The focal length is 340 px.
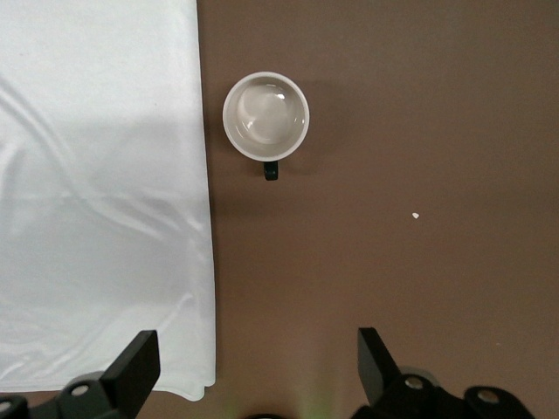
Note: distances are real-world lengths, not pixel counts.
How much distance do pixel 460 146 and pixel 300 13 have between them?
27.5 cm

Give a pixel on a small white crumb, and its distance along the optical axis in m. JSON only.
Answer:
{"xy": [416, 216], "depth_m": 0.497}

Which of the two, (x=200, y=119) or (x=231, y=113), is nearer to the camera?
(x=231, y=113)

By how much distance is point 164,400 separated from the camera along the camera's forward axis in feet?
2.05

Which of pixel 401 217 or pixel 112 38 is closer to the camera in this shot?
pixel 112 38

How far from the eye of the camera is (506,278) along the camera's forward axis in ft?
1.75

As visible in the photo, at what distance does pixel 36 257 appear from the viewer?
51.9cm

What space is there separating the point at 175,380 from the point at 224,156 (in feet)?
1.37

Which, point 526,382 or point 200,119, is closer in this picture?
point 200,119

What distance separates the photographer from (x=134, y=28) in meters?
0.41

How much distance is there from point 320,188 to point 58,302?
0.46 meters

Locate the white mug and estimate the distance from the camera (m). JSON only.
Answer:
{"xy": [265, 117], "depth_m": 0.448}

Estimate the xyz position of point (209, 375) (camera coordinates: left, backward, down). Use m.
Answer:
(0.128, -0.596, 0.293)

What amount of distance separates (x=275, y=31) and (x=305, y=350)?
495 millimetres

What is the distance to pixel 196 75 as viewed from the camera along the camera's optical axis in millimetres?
431

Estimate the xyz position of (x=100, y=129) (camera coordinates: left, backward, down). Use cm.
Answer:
(24.4, -45.4, -11.0)

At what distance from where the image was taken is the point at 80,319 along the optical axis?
0.56 meters

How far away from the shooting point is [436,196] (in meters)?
0.49

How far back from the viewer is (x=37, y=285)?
0.54 meters
